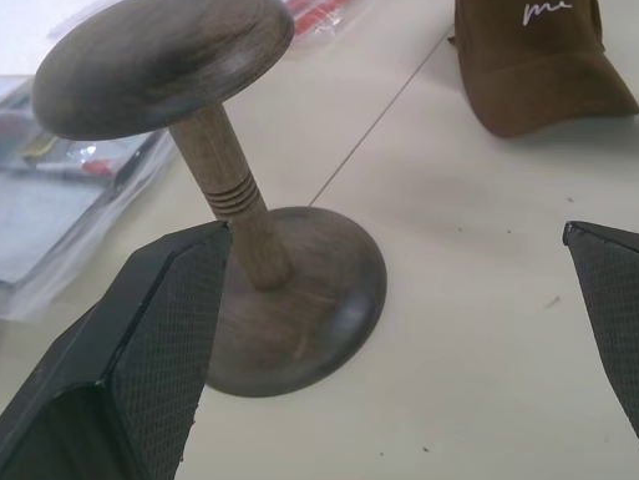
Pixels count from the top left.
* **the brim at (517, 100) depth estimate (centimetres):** 41
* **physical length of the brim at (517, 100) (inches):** 5
